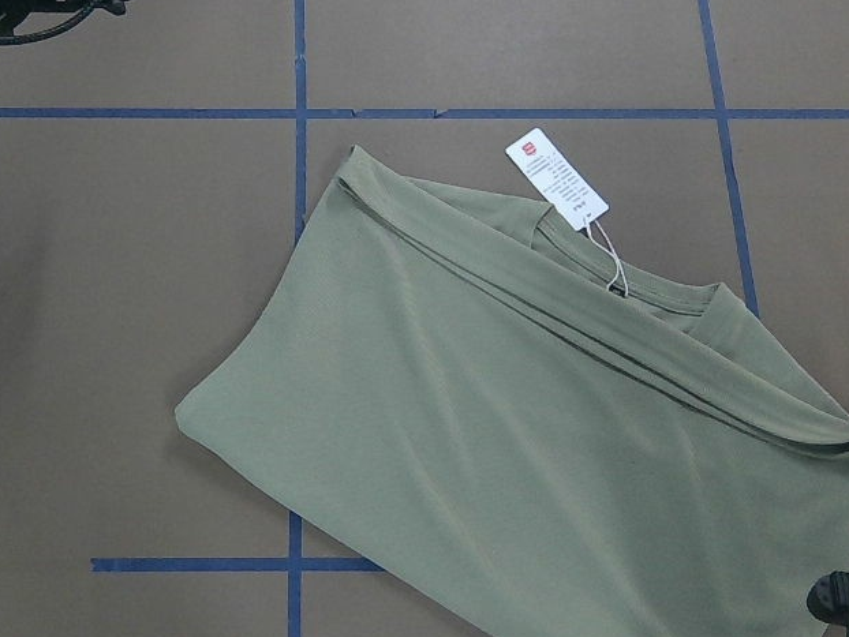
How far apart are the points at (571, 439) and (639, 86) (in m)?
0.35
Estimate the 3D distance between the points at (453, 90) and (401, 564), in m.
0.43
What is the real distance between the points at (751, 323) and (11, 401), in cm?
63.3
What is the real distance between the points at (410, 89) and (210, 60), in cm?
19.4
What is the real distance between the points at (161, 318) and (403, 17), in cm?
37.6
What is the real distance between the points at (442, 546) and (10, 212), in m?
0.47
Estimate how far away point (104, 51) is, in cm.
92.7
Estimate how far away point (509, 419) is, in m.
0.79
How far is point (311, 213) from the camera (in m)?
0.85
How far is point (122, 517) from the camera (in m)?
0.77
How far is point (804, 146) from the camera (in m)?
0.89
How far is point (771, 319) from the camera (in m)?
0.83
